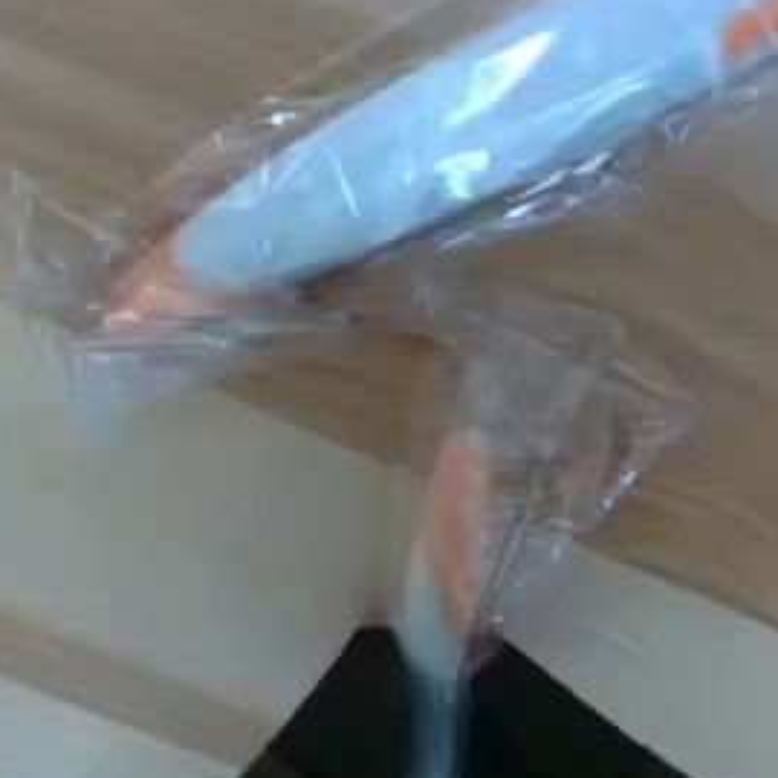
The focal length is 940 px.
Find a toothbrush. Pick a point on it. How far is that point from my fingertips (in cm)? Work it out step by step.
Where the fingertips would meet: pixel (434, 668), depth ≈ 10.9 cm
Toothbrush: pixel (588, 67), depth ≈ 7.6 cm
Ahead = object depth − fingertip depth = 7.6 − 10.9 = -3.3 cm
Right of the fingertips ≈ 0.9 cm
Down from the fingertips ≈ -5.4 cm
Distance = √(ahead² + right² + down²) = √((-3.3)² + 0.9² + (-5.4)²) = 6.4 cm
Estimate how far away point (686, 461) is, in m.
0.089
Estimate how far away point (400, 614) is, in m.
0.095
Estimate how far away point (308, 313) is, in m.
0.084
